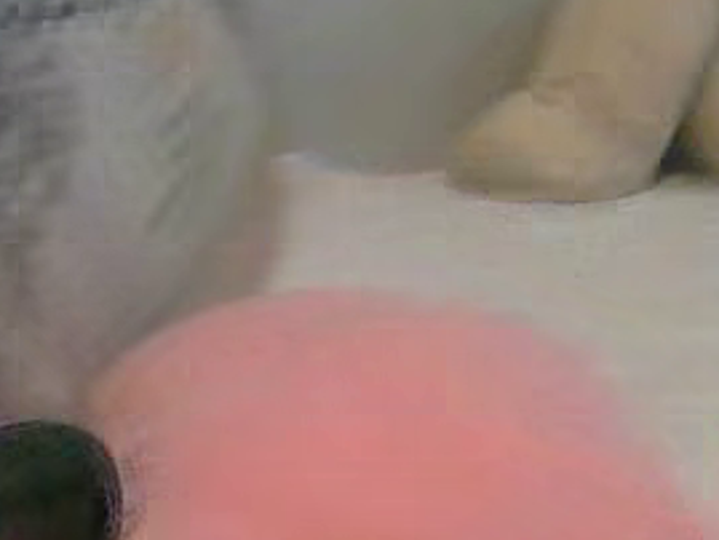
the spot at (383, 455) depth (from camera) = 308 mm
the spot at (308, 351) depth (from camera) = 389 mm
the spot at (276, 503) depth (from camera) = 282 mm
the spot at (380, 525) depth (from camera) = 273 mm
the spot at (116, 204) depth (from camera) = 585 mm
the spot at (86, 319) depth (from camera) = 509 mm
